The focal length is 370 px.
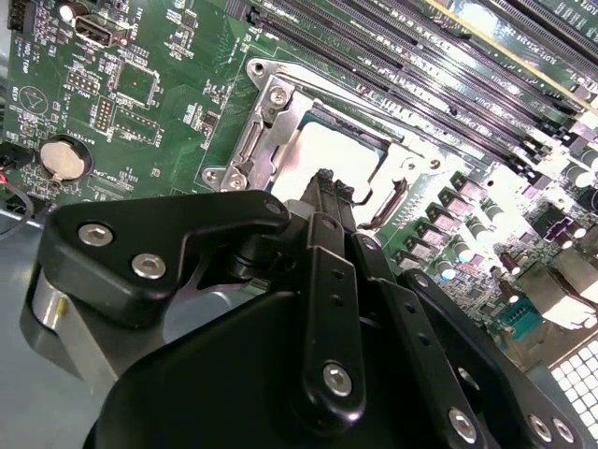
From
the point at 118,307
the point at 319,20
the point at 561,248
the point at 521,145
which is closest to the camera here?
the point at 118,307

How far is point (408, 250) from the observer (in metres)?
0.202

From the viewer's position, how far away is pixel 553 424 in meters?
0.080

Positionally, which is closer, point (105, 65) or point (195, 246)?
point (195, 246)

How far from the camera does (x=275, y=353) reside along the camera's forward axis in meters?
0.071

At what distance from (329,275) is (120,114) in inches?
5.26

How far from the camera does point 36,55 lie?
15.5cm

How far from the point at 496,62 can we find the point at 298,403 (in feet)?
0.516

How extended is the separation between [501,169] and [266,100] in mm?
119

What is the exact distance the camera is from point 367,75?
15.6 cm

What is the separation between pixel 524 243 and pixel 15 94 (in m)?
0.265

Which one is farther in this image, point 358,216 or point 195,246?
point 358,216

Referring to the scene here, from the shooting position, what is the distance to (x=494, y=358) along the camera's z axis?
9.3 cm

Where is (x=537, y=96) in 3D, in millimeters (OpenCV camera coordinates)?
(105, -55, 160)

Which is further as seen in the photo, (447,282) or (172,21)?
(447,282)

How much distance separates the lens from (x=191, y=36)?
0.151 m

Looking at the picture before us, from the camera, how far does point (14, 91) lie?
163 millimetres

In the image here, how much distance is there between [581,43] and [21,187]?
26.0cm

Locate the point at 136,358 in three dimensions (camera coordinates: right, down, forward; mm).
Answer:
(-29, 24, 66)

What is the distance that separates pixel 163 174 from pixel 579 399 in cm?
23.9

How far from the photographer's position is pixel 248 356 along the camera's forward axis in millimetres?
68

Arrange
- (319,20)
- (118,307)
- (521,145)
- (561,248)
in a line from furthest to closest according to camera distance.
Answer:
(561,248)
(521,145)
(319,20)
(118,307)

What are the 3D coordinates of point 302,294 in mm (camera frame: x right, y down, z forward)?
(1, 16, 85)
